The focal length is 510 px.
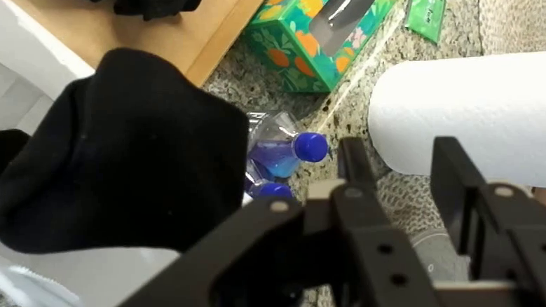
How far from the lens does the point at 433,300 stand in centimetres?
8.3

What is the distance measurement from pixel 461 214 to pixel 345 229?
0.177 feet

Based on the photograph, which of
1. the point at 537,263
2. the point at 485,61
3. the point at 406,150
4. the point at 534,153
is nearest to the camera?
the point at 537,263

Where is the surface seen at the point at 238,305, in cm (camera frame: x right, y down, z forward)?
(-0.7, 3.0, 10.5)

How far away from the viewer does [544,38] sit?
3.078 ft

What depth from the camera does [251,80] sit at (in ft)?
2.226

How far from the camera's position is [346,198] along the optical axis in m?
0.126

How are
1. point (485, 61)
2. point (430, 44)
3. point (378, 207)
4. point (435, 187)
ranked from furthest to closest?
point (430, 44)
point (485, 61)
point (435, 187)
point (378, 207)

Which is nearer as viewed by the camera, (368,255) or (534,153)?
(368,255)

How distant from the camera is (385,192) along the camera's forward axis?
683 millimetres

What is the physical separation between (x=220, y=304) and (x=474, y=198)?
2.96 inches

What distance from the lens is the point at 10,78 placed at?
508 millimetres

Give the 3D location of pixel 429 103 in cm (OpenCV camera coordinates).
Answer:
(18.2, -5.8, 58.3)

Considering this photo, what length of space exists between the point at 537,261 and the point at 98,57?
0.531 meters

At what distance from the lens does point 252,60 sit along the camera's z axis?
675 mm

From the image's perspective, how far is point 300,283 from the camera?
0.123m

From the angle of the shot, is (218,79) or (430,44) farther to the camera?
(430,44)

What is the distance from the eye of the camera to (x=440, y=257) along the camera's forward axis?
73.5 cm

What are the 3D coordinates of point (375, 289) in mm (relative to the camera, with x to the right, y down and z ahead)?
(17, 23, 87)

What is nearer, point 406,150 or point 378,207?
point 378,207

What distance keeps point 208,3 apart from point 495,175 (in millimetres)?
392
